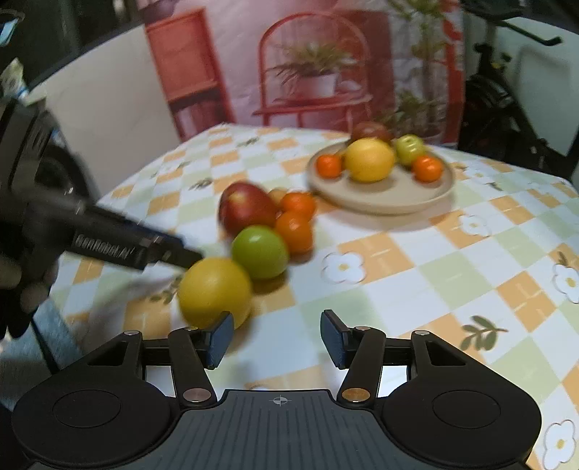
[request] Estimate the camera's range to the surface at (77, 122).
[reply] 948 mm from the camera.
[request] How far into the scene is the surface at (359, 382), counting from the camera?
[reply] 62 mm or so.
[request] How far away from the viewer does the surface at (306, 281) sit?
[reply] Estimated at 235 mm.
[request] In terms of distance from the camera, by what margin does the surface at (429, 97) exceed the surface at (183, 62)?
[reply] Depth difference is 191 mm.
